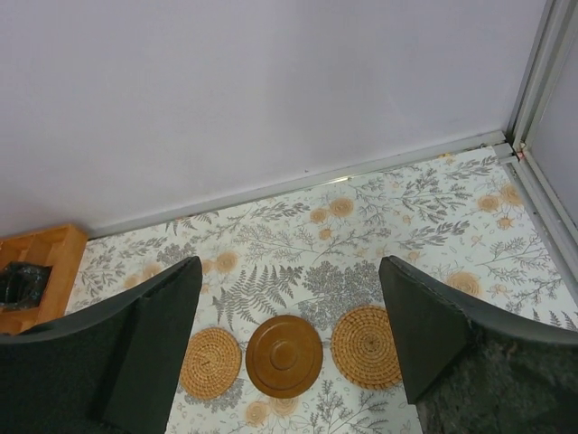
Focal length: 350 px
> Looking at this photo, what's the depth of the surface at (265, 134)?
0.564 metres
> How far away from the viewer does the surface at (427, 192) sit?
0.563 metres
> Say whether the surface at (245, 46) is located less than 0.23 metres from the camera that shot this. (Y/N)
N
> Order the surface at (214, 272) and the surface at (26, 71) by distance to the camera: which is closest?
the surface at (26, 71)
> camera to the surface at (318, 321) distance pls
0.504 metres
